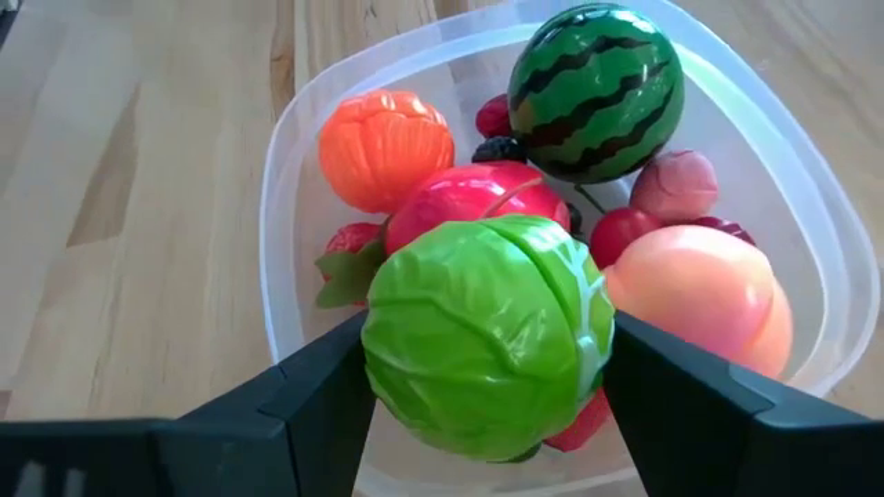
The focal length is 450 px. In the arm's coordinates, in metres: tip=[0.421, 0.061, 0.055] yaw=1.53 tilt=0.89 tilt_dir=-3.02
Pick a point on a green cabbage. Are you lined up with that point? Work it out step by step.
Green cabbage: pixel (486, 336)
Where the gripper would land if it went straight down: (491, 327)
Error right in the image ~ 0.002 m
Error up in the image ~ -0.014 m
Image right, in the arm's axes = (cos(yaw), sin(yaw)) = (cos(1.53), sin(1.53)) = (0.041, 0.999)
Image up, in the arm's axes = (-sin(yaw), cos(yaw)) = (-0.999, 0.041)
Move = error right * image right + error up * image up = 0.002 * (0.041, 0.999) + (-0.014) * (-0.999, 0.041) = (0.014, 0.001) m
Goal = tip + move = (0.421, 0.061) + (0.014, 0.001) = (0.435, 0.062) m
Distance to move = sqrt(0.014**2 + 0.001**2) = 0.014 m
Lined up (within 0.02 m)? 0.014 < 0.02, so yes
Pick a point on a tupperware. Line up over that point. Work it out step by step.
Tupperware: pixel (294, 152)
Where the gripper would land if it went straight down: (491, 327)
Error right in the image ~ -0.097 m
Error up in the image ~ 0.111 m
Image right, in the arm's axes = (cos(yaw), sin(yaw)) = (cos(1.53), sin(1.53)) = (0.041, 0.999)
Image up, in the arm's axes = (-sin(yaw), cos(yaw)) = (-0.999, 0.041)
Move = error right * image right + error up * image up = -0.097 * (0.041, 0.999) + 0.111 * (-0.999, 0.041) = (-0.115, -0.092) m
Goal = tip + move = (0.421, 0.061) + (-0.115, -0.092) = (0.306, -0.031) m
Distance to move = sqrt((-0.115)**2 + (-0.092)**2) = 0.147 m
Lined up to begin with (within 0.02 m)? 0.147 >= 0.02, so no
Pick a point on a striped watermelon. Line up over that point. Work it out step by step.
Striped watermelon: pixel (596, 91)
Where the gripper would land if it went straight down: (491, 327)
Error right in the image ~ 0.034 m
Error up in the image ~ 0.070 m
Image right, in the arm's axes = (cos(yaw), sin(yaw)) = (cos(1.53), sin(1.53)) = (0.041, 0.999)
Image up, in the arm's axes = (-sin(yaw), cos(yaw)) = (-0.999, 0.041)
Move = error right * image right + error up * image up = 0.034 * (0.041, 0.999) + 0.070 * (-0.999, 0.041) = (-0.069, 0.037) m
Goal = tip + move = (0.421, 0.061) + (-0.069, 0.037) = (0.352, 0.098) m
Distance to move = sqrt((-0.069)**2 + 0.037**2) = 0.078 m
Lined up to begin with (within 0.02 m)? 0.078 >= 0.02, so no
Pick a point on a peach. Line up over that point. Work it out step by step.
Peach: pixel (698, 293)
Where the gripper would land if it went straight down: (491, 327)
Error right in the image ~ 0.050 m
Error up in the image ~ 0.008 m
Image right, in the arm's axes = (cos(yaw), sin(yaw)) = (cos(1.53), sin(1.53)) = (0.041, 0.999)
Image up, in the arm's axes = (-sin(yaw), cos(yaw)) = (-0.999, 0.041)
Move = error right * image right + error up * image up = 0.050 * (0.041, 0.999) + 0.008 * (-0.999, 0.041) = (-0.006, 0.050) m
Goal = tip + move = (0.421, 0.061) + (-0.006, 0.050) = (0.415, 0.111) m
Distance to move = sqrt((-0.006)**2 + 0.050**2) = 0.050 m
Lined up to begin with (within 0.02 m)? 0.050 >= 0.02, so no
